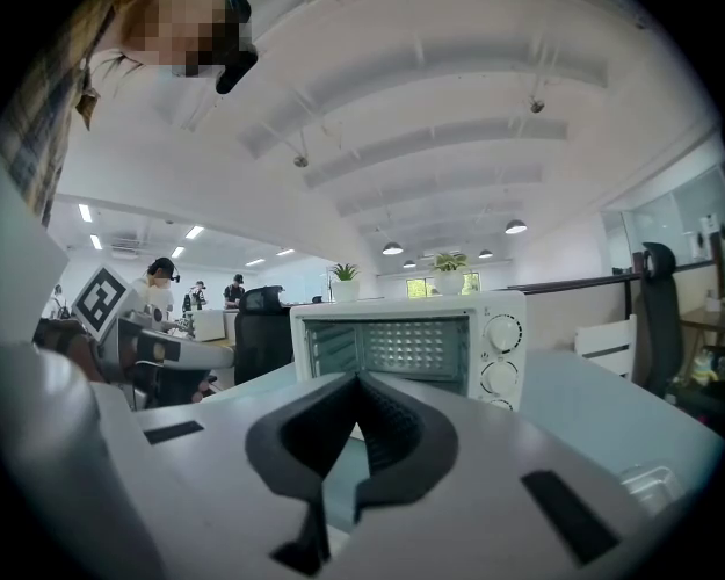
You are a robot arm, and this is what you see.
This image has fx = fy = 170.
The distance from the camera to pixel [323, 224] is 404 centimetres.
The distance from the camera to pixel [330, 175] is 312 centimetres.
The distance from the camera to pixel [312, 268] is 510 centimetres.
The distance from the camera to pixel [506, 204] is 347 centimetres.
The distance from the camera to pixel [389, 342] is 52 centimetres.
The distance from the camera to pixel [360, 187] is 355 centimetres.
